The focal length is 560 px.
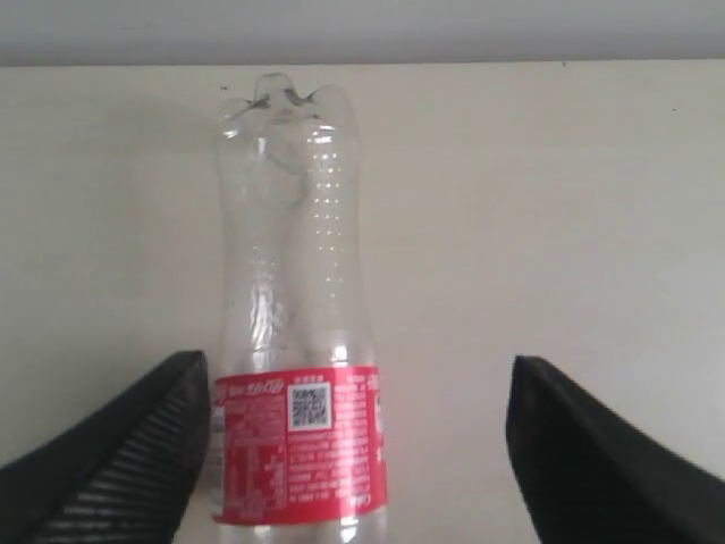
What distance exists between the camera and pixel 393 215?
10.76 inches

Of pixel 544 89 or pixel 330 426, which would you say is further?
pixel 544 89

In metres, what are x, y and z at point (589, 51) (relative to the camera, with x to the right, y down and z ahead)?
(0.130, -0.126, 0.317)

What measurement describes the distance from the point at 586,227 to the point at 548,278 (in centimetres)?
3.6

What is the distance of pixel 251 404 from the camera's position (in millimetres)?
188

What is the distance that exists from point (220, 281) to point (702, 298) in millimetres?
237

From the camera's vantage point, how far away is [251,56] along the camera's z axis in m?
0.288

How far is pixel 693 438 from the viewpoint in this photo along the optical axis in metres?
0.266

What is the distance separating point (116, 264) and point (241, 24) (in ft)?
0.416

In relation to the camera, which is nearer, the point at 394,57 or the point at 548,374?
the point at 548,374

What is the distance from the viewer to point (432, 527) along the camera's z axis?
0.792 feet

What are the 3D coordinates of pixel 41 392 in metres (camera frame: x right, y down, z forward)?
(-0.132, 0.049, 0.234)

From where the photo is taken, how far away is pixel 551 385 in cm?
10.2

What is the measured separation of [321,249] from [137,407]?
6.96 inches

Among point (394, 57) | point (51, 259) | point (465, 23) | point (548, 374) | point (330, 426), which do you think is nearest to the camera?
point (548, 374)

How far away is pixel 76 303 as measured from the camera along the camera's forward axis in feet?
0.800

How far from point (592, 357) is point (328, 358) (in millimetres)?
141

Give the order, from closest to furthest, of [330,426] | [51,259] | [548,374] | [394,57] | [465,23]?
[548,374] → [330,426] → [51,259] → [465,23] → [394,57]

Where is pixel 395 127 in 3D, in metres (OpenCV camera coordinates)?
(0.017, -0.074, 0.285)

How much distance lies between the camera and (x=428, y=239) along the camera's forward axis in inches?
10.74

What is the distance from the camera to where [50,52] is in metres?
0.271

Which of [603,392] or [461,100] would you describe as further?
[461,100]
